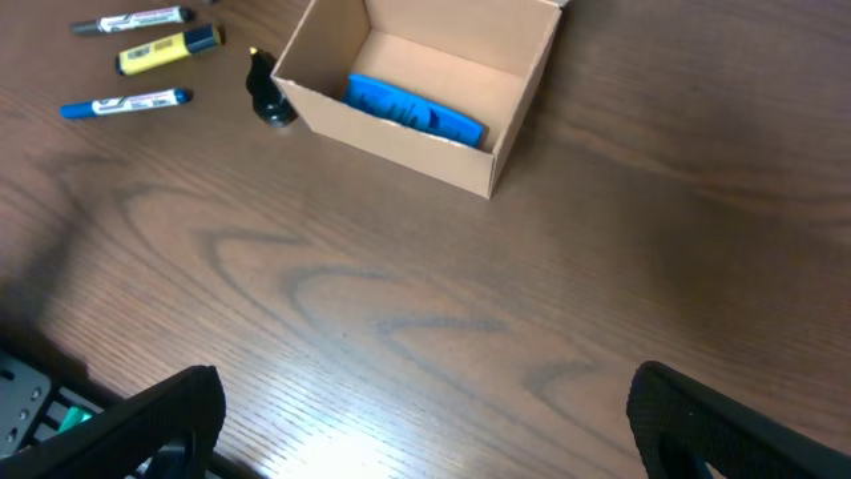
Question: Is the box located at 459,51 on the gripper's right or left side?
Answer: right

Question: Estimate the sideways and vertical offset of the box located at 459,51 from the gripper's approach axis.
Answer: 3.5 centimetres right / 6.2 centimetres up.

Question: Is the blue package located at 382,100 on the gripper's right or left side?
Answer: left

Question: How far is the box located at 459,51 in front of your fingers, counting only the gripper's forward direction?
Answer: 39.8 centimetres forward.

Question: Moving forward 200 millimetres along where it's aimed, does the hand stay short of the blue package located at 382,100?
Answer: yes

